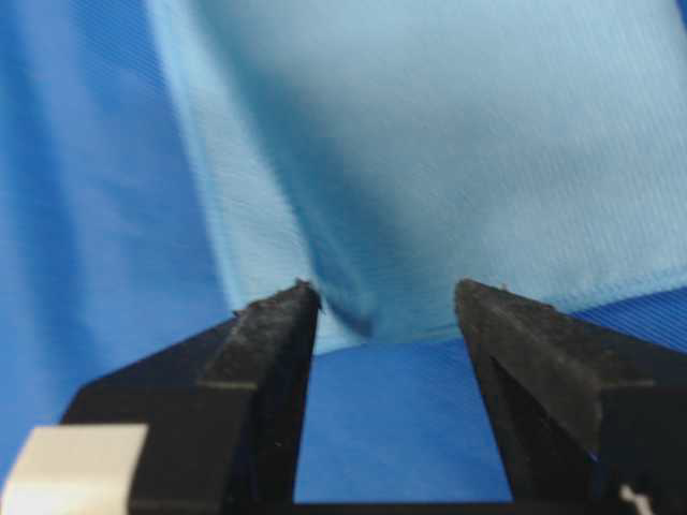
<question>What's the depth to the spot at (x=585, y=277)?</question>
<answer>7.6 inches</answer>
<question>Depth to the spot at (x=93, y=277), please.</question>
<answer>8.3 inches</answer>
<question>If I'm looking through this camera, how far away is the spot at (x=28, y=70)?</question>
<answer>8.4 inches</answer>
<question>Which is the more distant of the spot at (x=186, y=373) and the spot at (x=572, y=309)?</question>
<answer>The spot at (x=572, y=309)</answer>
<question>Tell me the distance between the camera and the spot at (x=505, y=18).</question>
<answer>7.7 inches</answer>
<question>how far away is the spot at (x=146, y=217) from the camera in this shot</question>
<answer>8.2 inches</answer>
